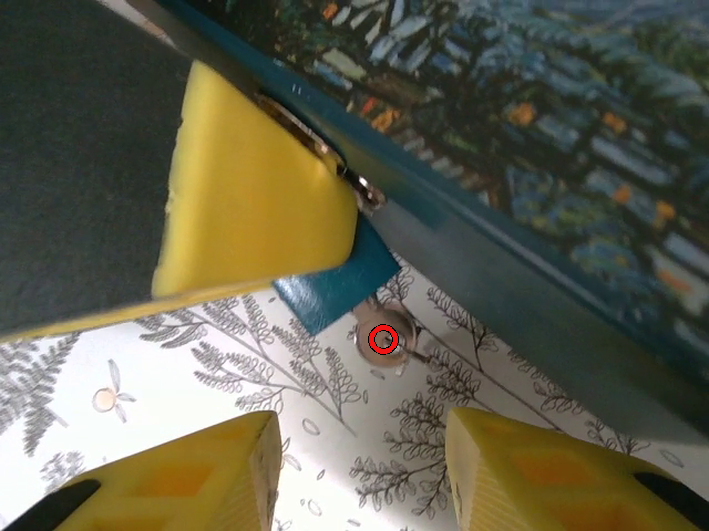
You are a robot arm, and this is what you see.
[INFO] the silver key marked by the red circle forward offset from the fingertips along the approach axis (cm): 5
